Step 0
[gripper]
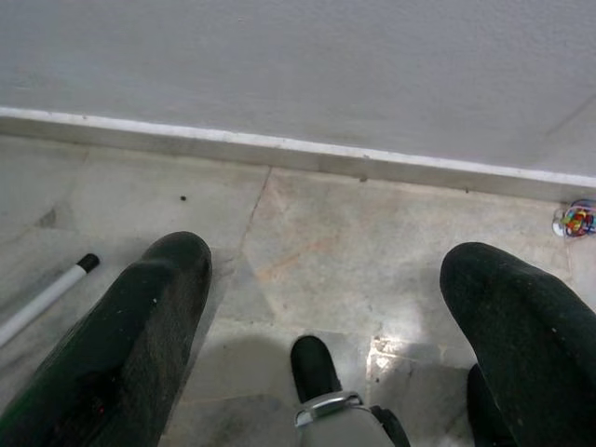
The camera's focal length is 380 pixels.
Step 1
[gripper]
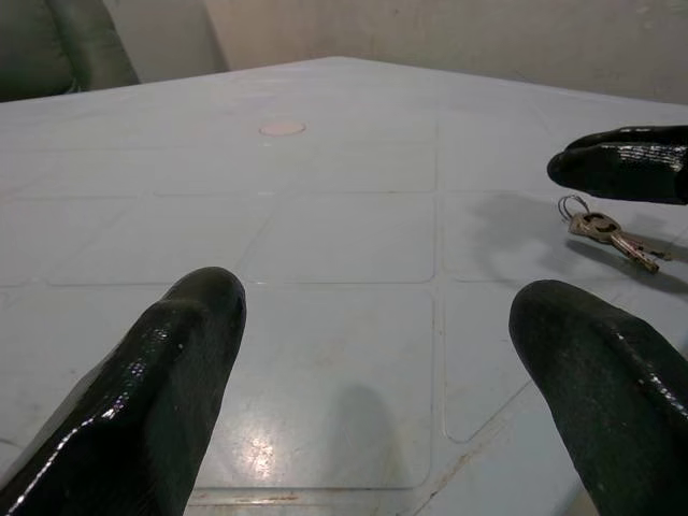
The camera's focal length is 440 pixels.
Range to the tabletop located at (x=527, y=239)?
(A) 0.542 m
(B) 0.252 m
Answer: B
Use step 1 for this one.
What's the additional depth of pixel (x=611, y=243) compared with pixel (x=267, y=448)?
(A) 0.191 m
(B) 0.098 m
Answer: B
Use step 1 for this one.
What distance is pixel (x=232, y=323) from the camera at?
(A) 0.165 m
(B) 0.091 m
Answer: B
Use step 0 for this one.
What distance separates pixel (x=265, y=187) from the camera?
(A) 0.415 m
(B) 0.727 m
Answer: B
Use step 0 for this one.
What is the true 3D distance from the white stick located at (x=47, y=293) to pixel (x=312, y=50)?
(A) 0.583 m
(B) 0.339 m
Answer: A
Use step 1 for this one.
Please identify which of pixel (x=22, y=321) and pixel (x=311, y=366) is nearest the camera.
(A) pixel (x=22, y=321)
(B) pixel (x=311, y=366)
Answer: B
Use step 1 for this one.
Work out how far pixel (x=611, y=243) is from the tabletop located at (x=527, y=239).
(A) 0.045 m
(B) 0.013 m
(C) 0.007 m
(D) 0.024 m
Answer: A
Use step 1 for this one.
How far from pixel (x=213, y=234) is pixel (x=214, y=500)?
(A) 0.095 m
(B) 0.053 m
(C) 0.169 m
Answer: C
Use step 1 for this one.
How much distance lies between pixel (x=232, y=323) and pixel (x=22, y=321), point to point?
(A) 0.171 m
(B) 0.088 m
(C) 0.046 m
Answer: A
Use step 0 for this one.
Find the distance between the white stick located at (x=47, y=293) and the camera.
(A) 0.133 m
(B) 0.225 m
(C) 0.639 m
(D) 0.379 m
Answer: C
